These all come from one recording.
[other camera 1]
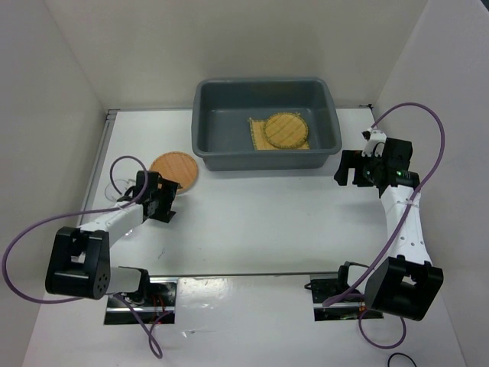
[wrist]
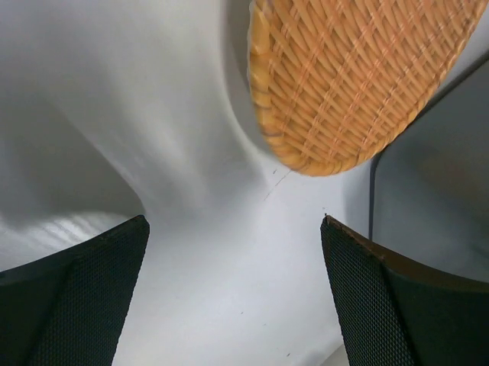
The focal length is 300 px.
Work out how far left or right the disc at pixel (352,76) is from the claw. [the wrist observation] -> 0.065 m right
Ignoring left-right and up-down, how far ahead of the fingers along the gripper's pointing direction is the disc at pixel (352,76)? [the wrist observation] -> 0.071 m
